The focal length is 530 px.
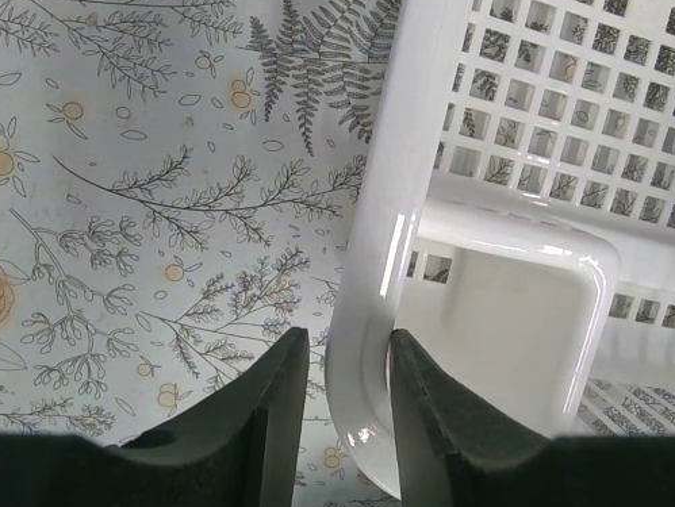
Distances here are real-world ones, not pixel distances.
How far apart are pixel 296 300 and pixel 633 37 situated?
22.8 cm

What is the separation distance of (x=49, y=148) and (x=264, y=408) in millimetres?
222

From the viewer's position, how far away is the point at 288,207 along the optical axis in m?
0.276

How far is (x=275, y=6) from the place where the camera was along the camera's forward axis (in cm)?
26.0

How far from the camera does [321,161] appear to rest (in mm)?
275

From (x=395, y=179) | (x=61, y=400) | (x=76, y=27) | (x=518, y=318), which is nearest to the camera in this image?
(x=395, y=179)

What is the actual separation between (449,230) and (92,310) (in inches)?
7.44

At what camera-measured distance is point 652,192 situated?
0.950 ft

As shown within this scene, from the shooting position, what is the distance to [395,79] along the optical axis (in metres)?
0.140

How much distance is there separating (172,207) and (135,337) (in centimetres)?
7.0

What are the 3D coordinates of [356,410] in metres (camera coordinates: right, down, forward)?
(0.005, 0.045, 0.149)

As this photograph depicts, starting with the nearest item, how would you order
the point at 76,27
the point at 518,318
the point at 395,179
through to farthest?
the point at 395,179 → the point at 518,318 → the point at 76,27

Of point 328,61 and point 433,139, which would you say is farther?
point 328,61

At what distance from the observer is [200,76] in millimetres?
260

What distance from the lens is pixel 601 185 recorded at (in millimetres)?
286

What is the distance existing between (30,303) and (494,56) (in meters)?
0.263

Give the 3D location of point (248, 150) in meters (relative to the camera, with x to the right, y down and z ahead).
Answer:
(-0.045, -0.052, 0.269)

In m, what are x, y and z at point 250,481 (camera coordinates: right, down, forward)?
(-0.012, 0.031, 0.071)

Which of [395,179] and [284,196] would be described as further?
[284,196]

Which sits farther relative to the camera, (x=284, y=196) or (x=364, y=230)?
(x=284, y=196)

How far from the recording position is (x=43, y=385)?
0.271 metres

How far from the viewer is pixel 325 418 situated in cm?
29.8

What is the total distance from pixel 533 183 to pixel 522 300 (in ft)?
0.292
